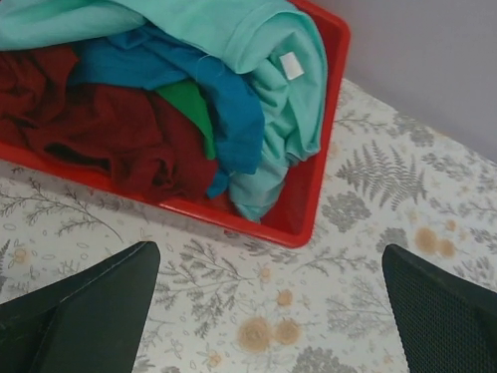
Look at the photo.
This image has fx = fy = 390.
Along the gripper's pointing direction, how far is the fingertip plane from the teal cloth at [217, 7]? 26.5 cm along the approach axis.
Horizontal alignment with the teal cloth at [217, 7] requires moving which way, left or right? Left, as far as I can tell.
